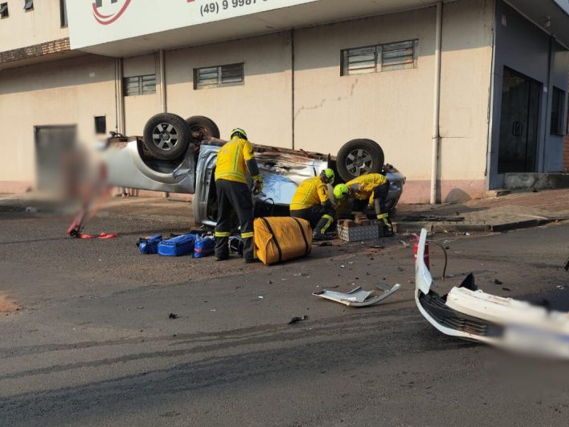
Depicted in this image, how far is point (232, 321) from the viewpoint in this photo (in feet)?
14.9

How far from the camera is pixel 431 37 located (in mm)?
12196

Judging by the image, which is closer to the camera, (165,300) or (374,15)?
(165,300)

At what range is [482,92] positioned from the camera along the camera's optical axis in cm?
1175

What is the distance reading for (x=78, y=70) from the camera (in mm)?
11619

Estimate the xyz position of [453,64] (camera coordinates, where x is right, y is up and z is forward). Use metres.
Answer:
(4.22, 3.72, 12.04)

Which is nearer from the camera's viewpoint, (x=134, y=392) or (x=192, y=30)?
(x=134, y=392)

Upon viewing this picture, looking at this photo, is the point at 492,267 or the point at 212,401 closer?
the point at 212,401

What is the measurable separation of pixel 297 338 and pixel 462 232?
5977 millimetres

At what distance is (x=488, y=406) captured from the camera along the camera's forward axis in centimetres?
284

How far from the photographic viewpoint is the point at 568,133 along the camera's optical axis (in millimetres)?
18250

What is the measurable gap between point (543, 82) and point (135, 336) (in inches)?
608

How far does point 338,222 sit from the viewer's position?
345 inches

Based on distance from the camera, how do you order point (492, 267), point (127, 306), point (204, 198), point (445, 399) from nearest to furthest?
point (445, 399) → point (127, 306) → point (492, 267) → point (204, 198)

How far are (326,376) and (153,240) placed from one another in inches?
210

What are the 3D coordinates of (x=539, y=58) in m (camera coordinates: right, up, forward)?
(7.75, 4.69, 14.63)

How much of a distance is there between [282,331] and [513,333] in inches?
91.0

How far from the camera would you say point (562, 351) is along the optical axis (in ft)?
7.25

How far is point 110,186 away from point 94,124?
25cm

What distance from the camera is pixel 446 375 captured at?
3274 mm

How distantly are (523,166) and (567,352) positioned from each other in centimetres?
1435

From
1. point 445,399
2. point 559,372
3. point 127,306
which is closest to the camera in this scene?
point 559,372

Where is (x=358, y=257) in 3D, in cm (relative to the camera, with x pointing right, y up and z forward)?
(112, -66, 724)
